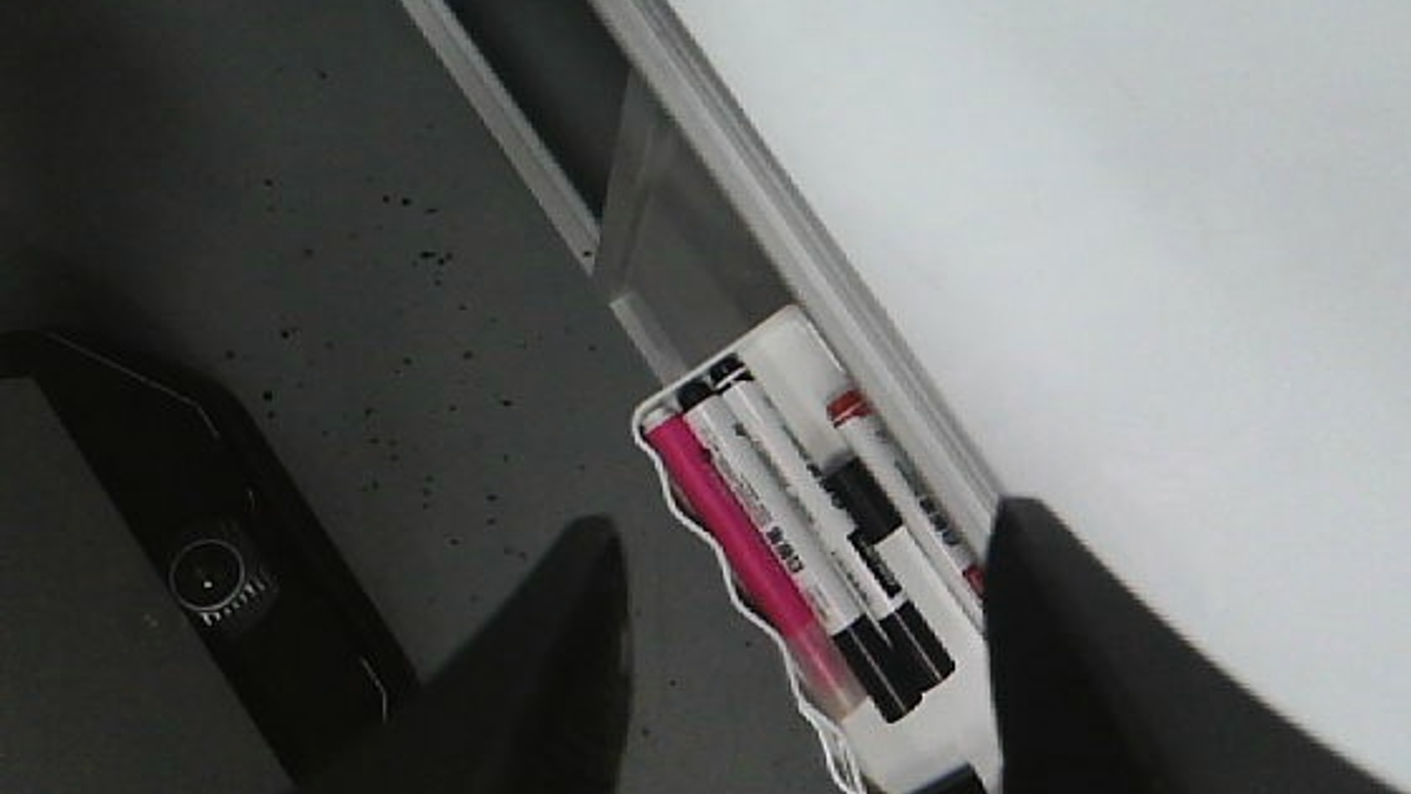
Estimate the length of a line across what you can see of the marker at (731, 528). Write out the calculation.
Actual size ~ 13.1 cm
Opposite edges: (655, 409), (848, 711)
Size in the image = sqrt((848 - 655)**2 + (711 - 409)**2) = 358 px
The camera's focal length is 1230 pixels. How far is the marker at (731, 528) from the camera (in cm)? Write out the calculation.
Distance = focal length * actual size / size in the image = 1230 * 13.1 / 358 = 45.0 cm
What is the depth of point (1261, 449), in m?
0.280
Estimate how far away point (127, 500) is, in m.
0.894
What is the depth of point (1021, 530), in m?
0.105
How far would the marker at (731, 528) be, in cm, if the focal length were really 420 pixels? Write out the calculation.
Distance = focal length * actual size / size in the image = 420 * 13.1 / 358 = 15.4 cm
